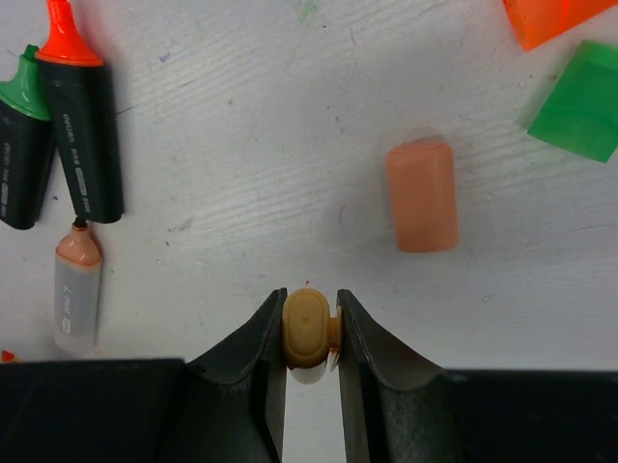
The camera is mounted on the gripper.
Hey, which is nearer the camera, the surface at x=426, y=313 or the surface at x=582, y=210?
Answer:
the surface at x=582, y=210
Need to know the nearer one: the surface at x=442, y=449 or the surface at x=34, y=122.
Answer:
the surface at x=442, y=449
Now determine: the surface at x=556, y=111 or the surface at x=291, y=441, which is farther from the camera?
Answer:
the surface at x=291, y=441
From where this photo was taken, how far away is the surface at x=358, y=430?
Answer:
7.4 cm
